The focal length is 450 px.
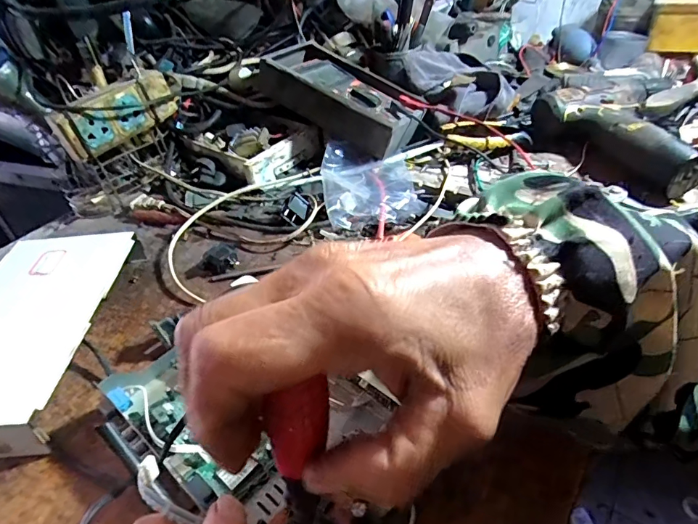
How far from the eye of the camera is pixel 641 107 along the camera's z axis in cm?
54.5

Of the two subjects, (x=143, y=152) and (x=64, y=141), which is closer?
(x=64, y=141)

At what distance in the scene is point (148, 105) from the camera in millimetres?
533

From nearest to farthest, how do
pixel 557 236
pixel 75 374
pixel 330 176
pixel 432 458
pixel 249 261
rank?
pixel 432 458, pixel 557 236, pixel 75 374, pixel 249 261, pixel 330 176

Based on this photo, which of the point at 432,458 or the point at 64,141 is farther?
the point at 64,141

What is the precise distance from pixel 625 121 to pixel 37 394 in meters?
0.61

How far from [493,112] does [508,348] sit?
0.49m

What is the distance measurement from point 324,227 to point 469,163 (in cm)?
20.2

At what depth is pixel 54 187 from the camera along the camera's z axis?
2.826ft

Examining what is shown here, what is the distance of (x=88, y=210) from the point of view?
22.77 inches

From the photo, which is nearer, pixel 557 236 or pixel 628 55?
pixel 557 236

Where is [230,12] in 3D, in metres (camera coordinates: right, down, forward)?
(-0.217, -0.455, 0.818)

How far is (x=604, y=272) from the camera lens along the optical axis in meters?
0.17

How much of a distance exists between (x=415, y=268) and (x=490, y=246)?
0.04 meters

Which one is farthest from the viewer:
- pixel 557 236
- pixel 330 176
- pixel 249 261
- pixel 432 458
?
pixel 330 176

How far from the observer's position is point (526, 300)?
16.2 centimetres

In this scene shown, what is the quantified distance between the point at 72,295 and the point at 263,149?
29.2 cm

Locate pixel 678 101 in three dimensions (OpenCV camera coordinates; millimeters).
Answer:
(388, -189, 527)

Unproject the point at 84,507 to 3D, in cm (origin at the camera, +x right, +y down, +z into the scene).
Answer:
(-17.3, 16.1, 29.4)

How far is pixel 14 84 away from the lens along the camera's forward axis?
49.7 centimetres

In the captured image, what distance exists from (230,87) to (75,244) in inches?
12.51

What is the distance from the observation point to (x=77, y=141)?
1.608 ft

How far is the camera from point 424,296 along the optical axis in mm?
142
